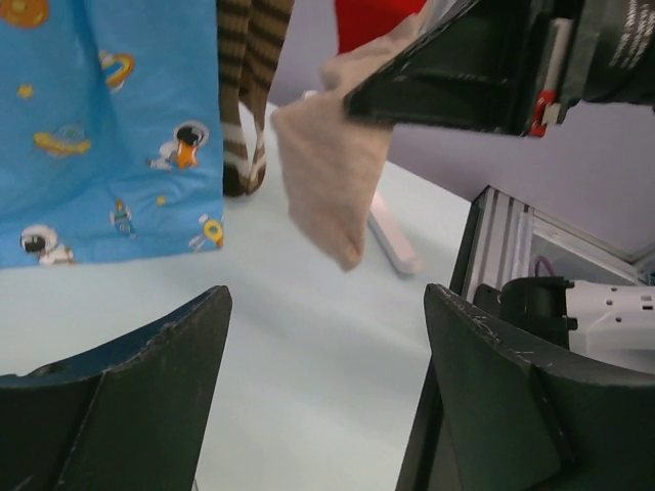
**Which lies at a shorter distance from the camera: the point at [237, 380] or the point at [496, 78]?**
point at [496, 78]

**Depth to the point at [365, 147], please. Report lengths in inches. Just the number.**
8.1

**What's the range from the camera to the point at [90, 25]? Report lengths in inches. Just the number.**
13.2

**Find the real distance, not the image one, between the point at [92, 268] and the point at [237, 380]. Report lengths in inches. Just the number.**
8.4

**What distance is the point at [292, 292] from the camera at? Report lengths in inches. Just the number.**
19.8

